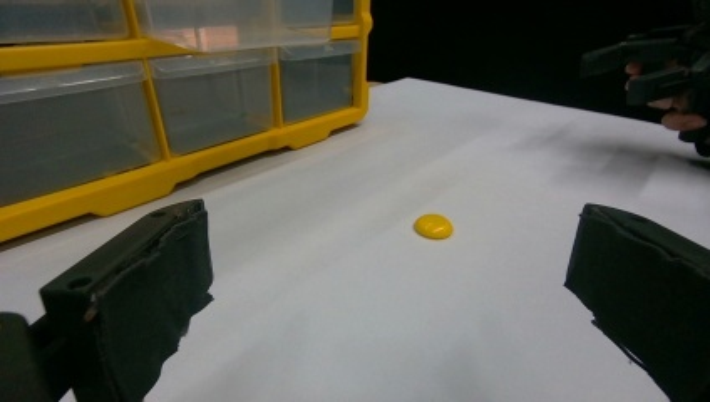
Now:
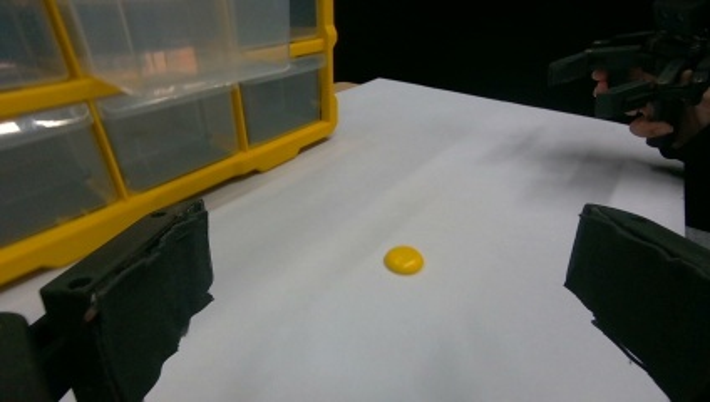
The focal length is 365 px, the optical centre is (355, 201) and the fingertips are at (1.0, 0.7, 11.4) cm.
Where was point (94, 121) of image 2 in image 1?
[146, 79]
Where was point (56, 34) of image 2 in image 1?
out of view
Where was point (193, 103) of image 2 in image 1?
[235, 75]
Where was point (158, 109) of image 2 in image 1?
[204, 74]
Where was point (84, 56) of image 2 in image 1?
[144, 16]
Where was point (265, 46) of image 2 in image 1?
[306, 26]
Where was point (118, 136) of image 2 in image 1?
[165, 100]
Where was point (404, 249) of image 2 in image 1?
[434, 217]
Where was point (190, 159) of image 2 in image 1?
[228, 130]
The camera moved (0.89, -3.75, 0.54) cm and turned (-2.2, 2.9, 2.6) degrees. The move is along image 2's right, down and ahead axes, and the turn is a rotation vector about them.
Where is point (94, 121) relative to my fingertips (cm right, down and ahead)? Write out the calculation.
In image 1: (146, 79)
Lens distortion: small
Corrected for the turn = (146, 79) rotated by (2.2, -2.9, -2.6) degrees = (112, 70)
Shift in y = 70 - 121 = -51 px
Pixels from centre = 70 - 201 = -131 px
Depth = (focal length * move down - pixels from centre * move ahead) / shift = (365 * (-3.75) - (-131) * 0.54) / (-51) = (-1368.75 - (-70.74)) / (-51) = -1298.01 / (-51) = 25.5 cm
Right of the camera: about -18.4 cm
Down from the camera: about -5.7 cm
From the fingertips = (right, down, depth) - fingertips = (-18.4, -5.7, 25.5) - (1.0, 0.7, 11.4) = (-19.4, -6.4, 14.1) cm
Is that point where the fingertips would close? no
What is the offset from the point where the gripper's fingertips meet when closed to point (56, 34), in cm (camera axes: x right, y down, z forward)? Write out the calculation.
In image 1: out of view, so can't triangulate
Depth: about 22.8 cm
Right of the camera: about -18.9 cm
Down from the camera: about -10.6 cm
From the fingertips = (right, down, depth) - fingertips = (-18.9, -10.6, 22.8) - (1.0, 0.7, 11.4) = (-19.9, -11.3, 11.4) cm
Is that point where the fingertips would close? no
